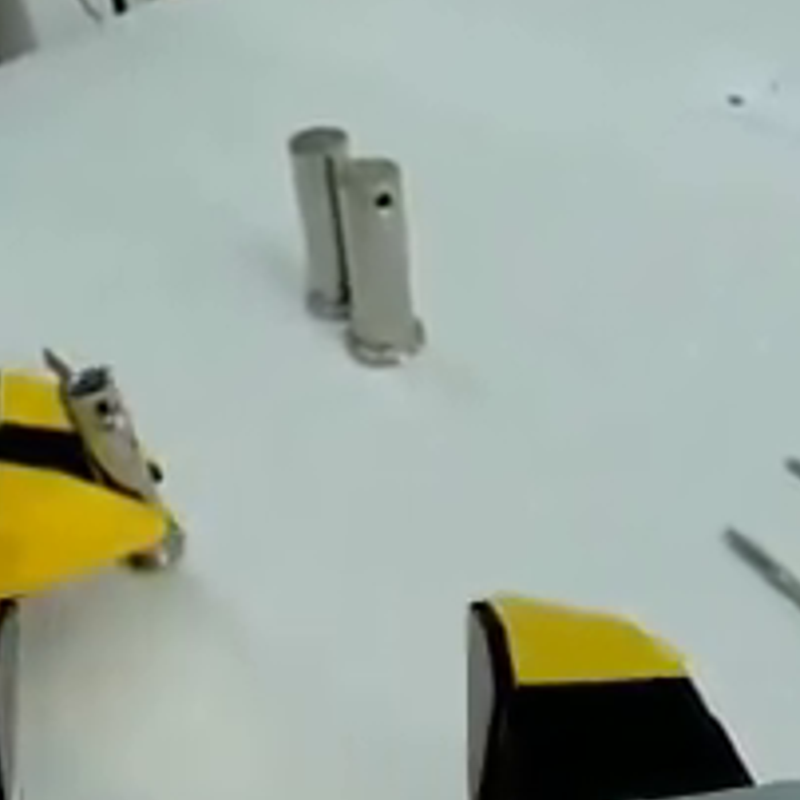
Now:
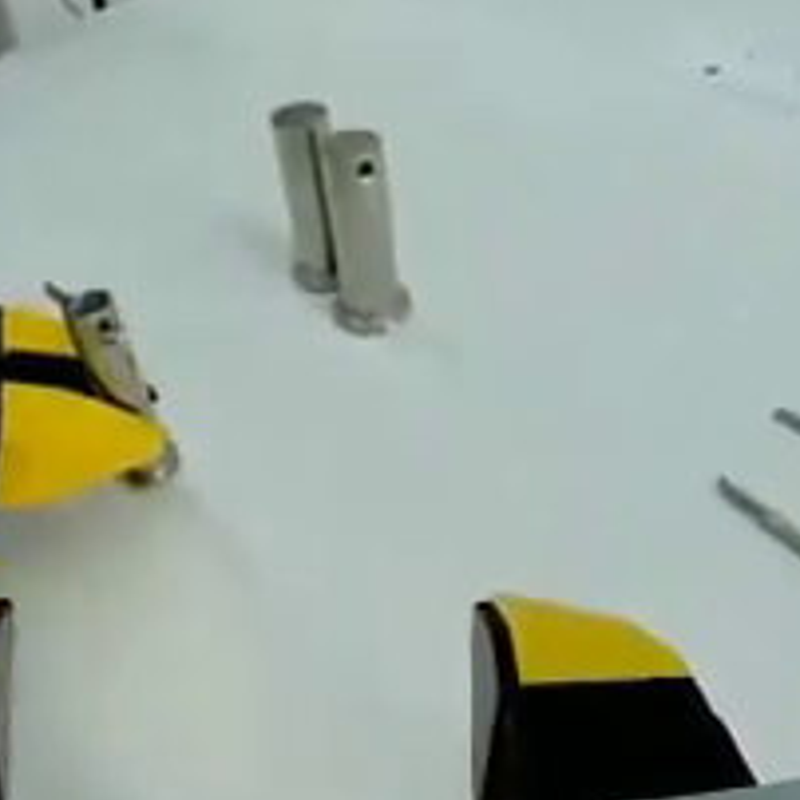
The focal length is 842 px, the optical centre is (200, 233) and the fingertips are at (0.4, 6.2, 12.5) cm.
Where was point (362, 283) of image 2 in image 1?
[376, 315]
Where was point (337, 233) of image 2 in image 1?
[352, 262]
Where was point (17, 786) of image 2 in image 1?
[21, 796]
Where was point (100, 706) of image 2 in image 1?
[105, 784]
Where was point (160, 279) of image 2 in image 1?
[171, 297]
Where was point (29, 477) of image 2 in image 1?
[18, 563]
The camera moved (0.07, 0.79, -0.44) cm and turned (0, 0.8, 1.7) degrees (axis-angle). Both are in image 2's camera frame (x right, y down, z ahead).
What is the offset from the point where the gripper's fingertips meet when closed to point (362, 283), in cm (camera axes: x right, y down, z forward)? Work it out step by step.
Same point in image 1: (376, 315)
Lens distortion: small
Without the rotation = (376, 315) rotated by (0, -0.8, -1.7) degrees = (366, 310)
Disparity in y = 310 - 283 = 27 px
Pixels from centre = 310 - 233 = 77 px
Depth = (focal length · move down - pixels from centre · move ahead) / disparity = (842 · 0.79 - 77 · (-0.44)) / 27 = (665.18 - (-33.88)) / 27 = 699.06 / 27 = 25.9 cm
Right of the camera = (x - centre x) · depth / focal length = (362 - 200) · 25.9 / 842 = 5.0 cm
Down from the camera = (y - centre y) · depth / focal length = (283 - 233) · 25.9 / 842 = 1.5 cm
From the fingertips = (right, down, depth) - fingertips = (5.0, 1.5, 25.9) - (0.4, 6.2, 12.5) = (4.6, -4.7, 13.4) cm
Between the fingers? no
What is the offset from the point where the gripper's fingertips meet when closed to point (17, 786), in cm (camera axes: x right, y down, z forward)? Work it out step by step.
Same point in image 1: (21, 796)
Lens distortion: too large to triangulate
Depth by eye ≈ 15.8 cm
Right of the camera ≈ -4.2 cm
Down from the camera ≈ 12.6 cm
From the fingertips = (right, down, depth) - fingertips = (-4.2, 12.6, 15.8) - (0.4, 6.2, 12.5) = (-4.6, 6.4, 3.3) cm
Between the fingers? no
